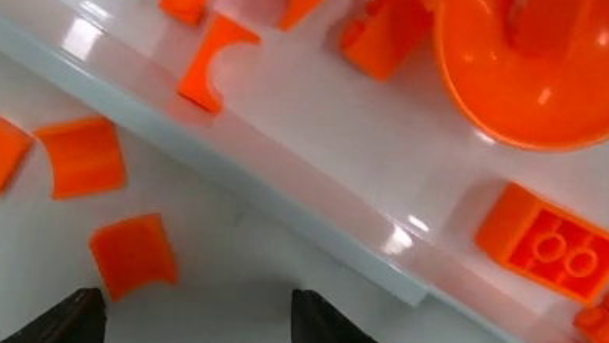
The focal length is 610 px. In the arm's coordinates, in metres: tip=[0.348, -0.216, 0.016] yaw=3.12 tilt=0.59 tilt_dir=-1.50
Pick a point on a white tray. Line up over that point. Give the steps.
White tray: pixel (376, 171)
Where the gripper would land: (192, 300)
Gap right in the picture ≈ 0.042 m
Gap up in the picture ≈ 0.033 m
Picture right, in the arm's axes = (cos(yaw), sin(yaw)) = (cos(3.12), sin(3.12)) = (-1.000, 0.022)
Picture up, in the arm's axes = (-sin(yaw), cos(yaw)) = (-0.022, -1.000)
Move = gap right · picture right + gap up · picture up = 0.042 · (-1.000, 0.022) + 0.033 · (-0.022, -1.000) = (-0.043, -0.032) m
New position = tip + move = (0.348, -0.216) + (-0.043, -0.032) = (0.305, -0.248) m
Length of the move = √((-0.043)² + (-0.032)²) = 0.054 m
Lined up to begin with (within 0.02 m)? 0.054 ≥ 0.02, so no
